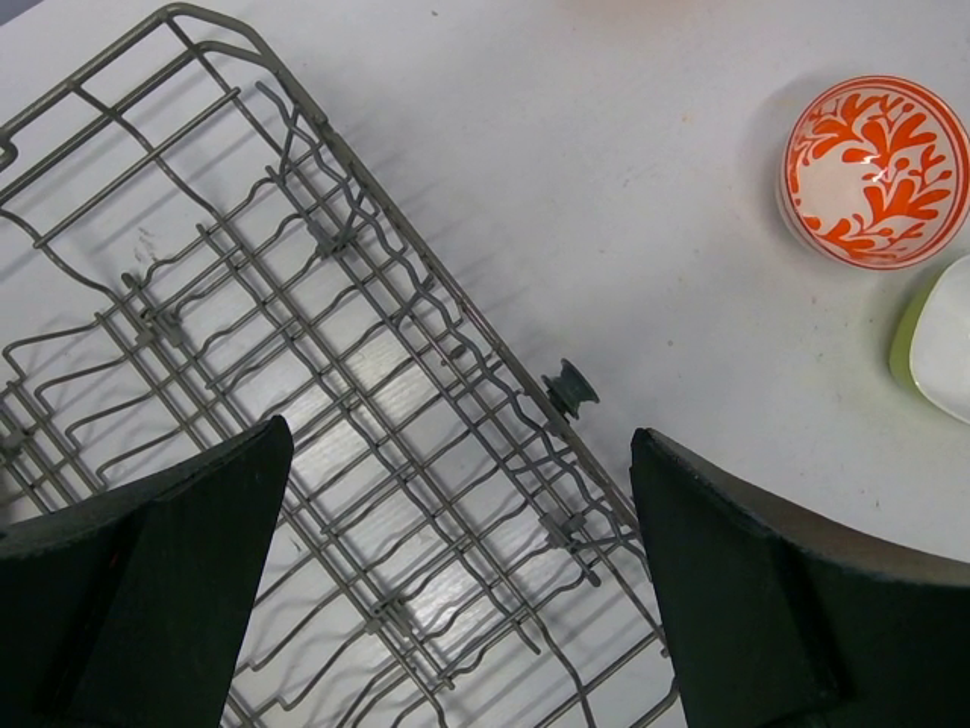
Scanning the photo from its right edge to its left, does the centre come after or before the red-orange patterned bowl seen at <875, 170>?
after

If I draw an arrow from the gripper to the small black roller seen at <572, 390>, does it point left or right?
right

